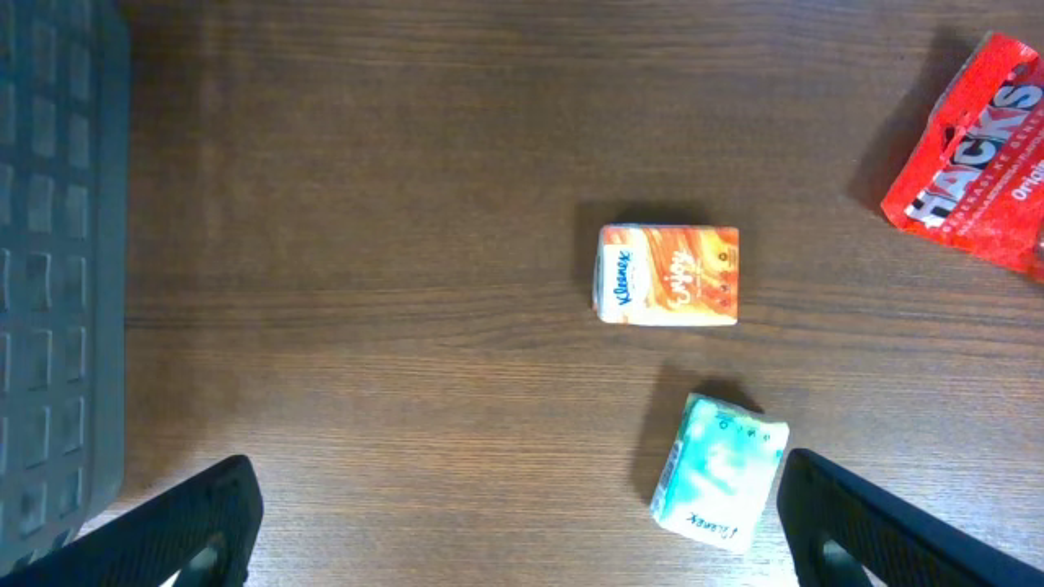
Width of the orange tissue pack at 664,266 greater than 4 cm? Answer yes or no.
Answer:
yes
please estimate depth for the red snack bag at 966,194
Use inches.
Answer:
roughly 11.4 in
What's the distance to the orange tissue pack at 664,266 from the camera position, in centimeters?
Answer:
roughly 29.0 cm
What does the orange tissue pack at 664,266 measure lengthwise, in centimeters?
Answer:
roughly 7.7 cm
